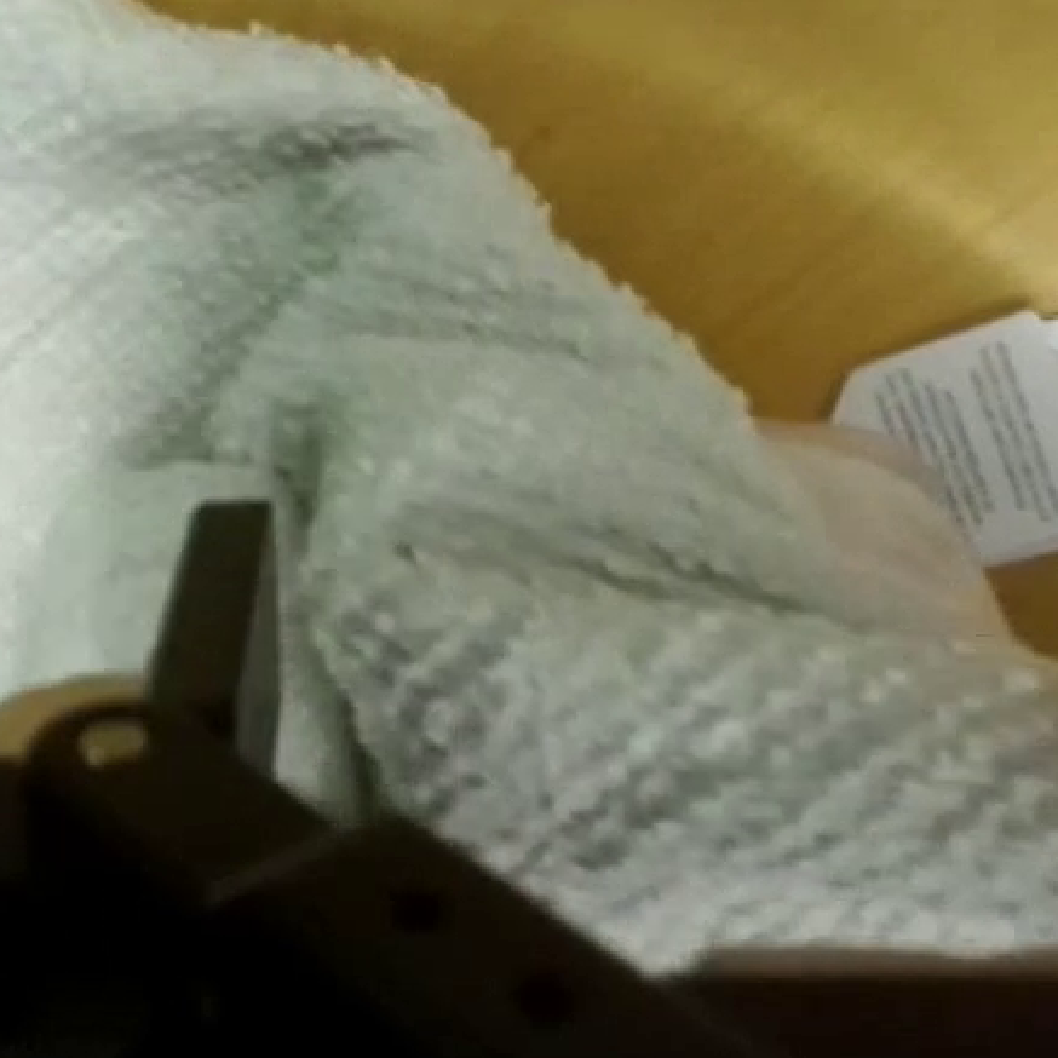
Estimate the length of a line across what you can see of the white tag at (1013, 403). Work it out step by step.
Physical span ~ 3.5 cm
Edge pixels: (994, 320), (1049, 556)
Span in the image = sqrt((1049 - 994)**2 + (556 - 320)**2) = 242 px
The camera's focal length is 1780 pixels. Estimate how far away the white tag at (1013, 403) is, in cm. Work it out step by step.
Distance from the camera = focal length * physical span / span in the image = 1780 * 3.5 / 242 = 25.7 cm
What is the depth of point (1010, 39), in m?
0.23
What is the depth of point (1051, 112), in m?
0.23
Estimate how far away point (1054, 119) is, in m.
0.23
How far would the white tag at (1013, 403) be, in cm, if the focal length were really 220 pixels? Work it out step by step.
Distance from the camera = focal length * physical span / span in the image = 220 * 3.5 / 242 = 3.2 cm
